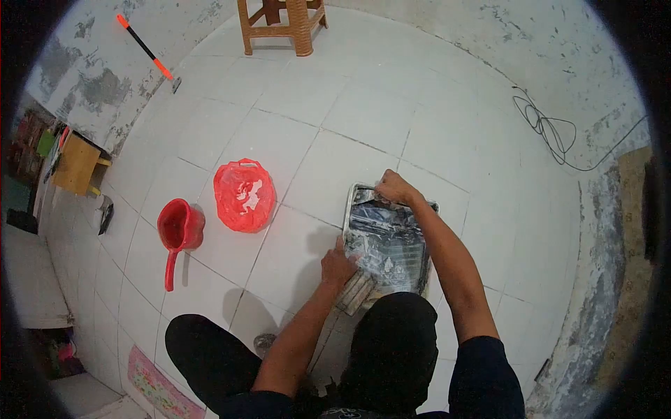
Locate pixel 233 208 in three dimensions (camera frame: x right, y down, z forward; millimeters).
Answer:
(-293, -6, 596)

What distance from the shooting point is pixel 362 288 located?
53.5cm

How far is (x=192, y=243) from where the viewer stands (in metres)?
0.572

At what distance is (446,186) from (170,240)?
93.4 centimetres

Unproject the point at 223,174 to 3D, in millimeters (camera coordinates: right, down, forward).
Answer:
(-336, -112, 603)

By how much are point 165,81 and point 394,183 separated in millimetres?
1312

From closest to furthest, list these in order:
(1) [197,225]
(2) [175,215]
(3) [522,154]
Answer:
(2) [175,215] → (1) [197,225] → (3) [522,154]

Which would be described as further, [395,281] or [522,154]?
[522,154]

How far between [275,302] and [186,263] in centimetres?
35.7

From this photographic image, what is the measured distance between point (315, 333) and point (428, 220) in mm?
319

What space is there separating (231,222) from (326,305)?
14.05 inches

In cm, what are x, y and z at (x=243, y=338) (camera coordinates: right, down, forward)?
(-28.8, 42.2, 57.3)

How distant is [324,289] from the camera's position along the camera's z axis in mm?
478

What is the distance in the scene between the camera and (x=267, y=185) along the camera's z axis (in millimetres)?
615

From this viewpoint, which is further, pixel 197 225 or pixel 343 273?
pixel 197 225

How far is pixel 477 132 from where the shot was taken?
74.1 centimetres

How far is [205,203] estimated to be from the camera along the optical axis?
662 millimetres

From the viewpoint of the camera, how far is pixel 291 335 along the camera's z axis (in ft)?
1.082

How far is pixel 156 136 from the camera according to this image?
0.729 metres

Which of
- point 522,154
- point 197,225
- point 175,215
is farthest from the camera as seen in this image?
point 522,154

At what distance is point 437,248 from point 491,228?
1.603 ft

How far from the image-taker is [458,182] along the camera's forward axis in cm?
69.6
